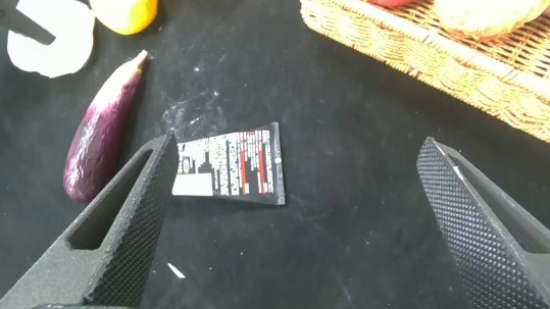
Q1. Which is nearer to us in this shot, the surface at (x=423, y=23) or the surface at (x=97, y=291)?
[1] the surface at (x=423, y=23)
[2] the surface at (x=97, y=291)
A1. 2

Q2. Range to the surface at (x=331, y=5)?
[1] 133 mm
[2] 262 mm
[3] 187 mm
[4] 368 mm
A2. 2

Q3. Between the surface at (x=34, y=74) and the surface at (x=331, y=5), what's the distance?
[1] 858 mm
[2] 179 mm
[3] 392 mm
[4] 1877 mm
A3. 3

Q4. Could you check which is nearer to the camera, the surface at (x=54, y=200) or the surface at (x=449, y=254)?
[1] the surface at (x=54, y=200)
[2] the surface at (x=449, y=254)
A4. 2

